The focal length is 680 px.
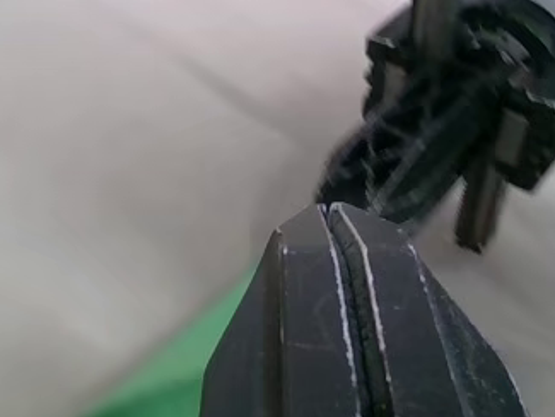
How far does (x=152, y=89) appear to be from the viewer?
0.734ft

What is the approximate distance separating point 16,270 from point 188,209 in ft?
0.174

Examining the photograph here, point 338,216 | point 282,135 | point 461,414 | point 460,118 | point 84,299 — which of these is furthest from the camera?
point 282,135

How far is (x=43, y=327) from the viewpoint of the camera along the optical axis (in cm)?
14.6

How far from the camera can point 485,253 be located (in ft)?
0.820

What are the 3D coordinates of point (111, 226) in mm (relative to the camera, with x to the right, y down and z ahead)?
(-43, 5, 176)

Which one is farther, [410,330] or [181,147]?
[181,147]

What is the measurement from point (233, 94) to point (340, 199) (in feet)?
0.248

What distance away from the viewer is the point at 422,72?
20.5 cm

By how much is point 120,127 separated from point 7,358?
0.087 metres

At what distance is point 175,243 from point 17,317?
4.8 centimetres

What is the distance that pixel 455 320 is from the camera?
0.072 metres

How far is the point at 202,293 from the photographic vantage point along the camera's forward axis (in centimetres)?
17.4

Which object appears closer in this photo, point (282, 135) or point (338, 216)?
point (338, 216)

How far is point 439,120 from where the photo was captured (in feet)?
0.632

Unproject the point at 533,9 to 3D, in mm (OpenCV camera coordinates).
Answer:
(81, -63, 210)

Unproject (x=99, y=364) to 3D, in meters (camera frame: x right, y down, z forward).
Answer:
(-0.039, 0.034, 0.147)

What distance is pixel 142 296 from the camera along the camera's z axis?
165mm

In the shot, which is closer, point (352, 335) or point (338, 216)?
point (352, 335)

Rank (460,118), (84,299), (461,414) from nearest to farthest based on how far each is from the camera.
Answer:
(461,414)
(84,299)
(460,118)

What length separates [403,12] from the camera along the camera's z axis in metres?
0.225

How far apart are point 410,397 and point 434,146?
5.40 inches
